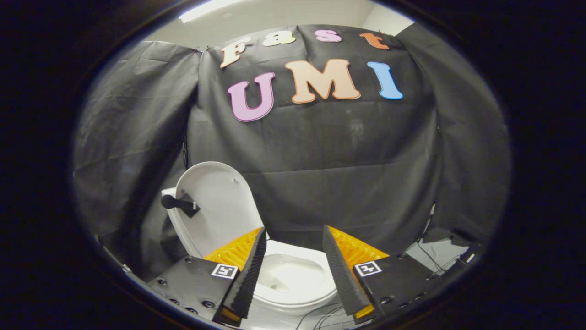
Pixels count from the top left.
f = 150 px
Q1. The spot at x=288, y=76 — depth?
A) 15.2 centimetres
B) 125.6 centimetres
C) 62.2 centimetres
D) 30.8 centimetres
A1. C

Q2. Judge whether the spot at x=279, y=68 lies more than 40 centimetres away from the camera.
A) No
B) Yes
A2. B

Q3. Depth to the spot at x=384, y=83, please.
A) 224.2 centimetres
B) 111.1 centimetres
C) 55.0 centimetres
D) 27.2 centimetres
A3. C

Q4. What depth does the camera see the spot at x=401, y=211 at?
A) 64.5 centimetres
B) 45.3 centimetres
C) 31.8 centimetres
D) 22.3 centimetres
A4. A

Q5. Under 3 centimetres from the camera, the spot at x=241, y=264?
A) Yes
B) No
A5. B

